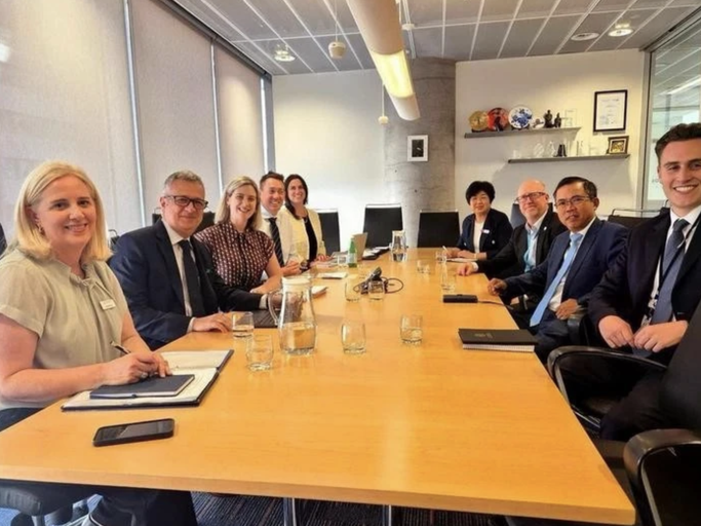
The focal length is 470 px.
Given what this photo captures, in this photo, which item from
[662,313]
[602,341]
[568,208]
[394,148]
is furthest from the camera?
[394,148]

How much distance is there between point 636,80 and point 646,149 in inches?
33.4

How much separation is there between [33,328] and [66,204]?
0.38 metres

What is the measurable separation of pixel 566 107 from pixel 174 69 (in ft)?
15.3

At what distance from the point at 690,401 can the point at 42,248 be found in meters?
1.76

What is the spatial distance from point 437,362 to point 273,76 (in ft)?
20.7

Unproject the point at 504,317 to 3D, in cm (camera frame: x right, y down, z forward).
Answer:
(58, 21, 179)

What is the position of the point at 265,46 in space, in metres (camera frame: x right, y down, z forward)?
(-0.99, -2.51, 5.48)

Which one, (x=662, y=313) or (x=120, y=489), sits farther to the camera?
(x=662, y=313)

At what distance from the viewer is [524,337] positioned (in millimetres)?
1415

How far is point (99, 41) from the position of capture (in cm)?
347

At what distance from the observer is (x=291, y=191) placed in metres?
4.21

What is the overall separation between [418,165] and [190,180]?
177 inches

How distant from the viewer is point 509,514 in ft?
2.29

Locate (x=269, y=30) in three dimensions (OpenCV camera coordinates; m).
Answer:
(-0.85, -2.44, 4.94)

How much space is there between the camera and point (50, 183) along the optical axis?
4.33ft

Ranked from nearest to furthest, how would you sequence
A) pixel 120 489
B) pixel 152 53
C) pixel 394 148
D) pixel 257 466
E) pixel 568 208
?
1. pixel 257 466
2. pixel 120 489
3. pixel 568 208
4. pixel 152 53
5. pixel 394 148

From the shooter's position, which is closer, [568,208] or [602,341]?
[602,341]

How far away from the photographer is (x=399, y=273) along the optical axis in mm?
3019

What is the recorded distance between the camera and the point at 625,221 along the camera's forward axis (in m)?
3.03

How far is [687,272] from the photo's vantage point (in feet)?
5.49

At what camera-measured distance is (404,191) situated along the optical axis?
20.5 ft
